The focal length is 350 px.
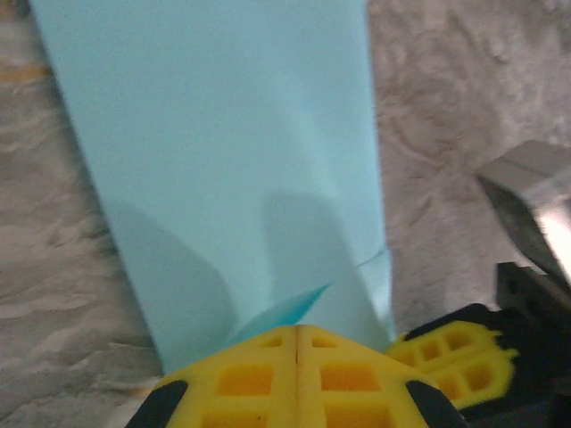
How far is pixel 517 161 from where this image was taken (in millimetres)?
119

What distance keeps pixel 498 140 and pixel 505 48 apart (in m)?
0.058

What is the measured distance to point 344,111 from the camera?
127mm

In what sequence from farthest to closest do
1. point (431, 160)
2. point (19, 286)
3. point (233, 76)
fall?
point (431, 160) → point (233, 76) → point (19, 286)

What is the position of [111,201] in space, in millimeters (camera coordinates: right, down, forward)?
(-41, -3, 79)

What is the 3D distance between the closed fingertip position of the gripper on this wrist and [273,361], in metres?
0.023

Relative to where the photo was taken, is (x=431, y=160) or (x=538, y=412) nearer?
(x=538, y=412)

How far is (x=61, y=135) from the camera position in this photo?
0.234 feet

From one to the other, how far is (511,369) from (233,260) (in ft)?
0.333

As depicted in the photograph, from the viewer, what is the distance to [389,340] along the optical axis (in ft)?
0.528

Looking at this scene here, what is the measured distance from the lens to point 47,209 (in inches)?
2.80

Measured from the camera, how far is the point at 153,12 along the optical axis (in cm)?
8.1

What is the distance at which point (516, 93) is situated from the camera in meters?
0.241

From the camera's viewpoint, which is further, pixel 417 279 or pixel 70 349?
pixel 417 279

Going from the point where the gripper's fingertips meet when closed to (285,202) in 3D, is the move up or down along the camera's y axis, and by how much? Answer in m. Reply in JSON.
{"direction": "up", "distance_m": 0.039}

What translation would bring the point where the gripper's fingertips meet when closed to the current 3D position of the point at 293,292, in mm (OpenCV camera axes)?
(0, -9, 26)

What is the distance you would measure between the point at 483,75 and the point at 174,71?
7.47 inches

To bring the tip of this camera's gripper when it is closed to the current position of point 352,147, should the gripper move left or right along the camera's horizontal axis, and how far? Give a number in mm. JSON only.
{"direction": "right", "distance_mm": 22}

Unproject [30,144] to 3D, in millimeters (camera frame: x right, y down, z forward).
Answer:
(-51, -14, 68)

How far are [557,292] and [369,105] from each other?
10.5 centimetres

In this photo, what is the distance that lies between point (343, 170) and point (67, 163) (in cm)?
8.8

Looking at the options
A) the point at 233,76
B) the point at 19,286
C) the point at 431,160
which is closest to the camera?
the point at 19,286

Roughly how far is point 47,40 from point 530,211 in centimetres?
12.9

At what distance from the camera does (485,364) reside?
124 millimetres

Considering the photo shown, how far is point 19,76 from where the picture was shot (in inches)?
2.60

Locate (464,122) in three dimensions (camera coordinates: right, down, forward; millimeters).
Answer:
(97, -51, 193)

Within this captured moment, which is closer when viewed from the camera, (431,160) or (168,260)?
(168,260)
